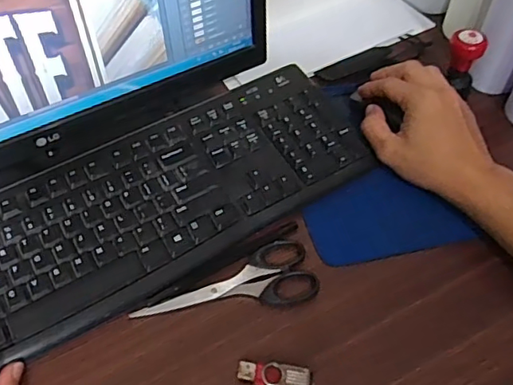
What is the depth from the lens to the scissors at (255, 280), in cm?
44.6
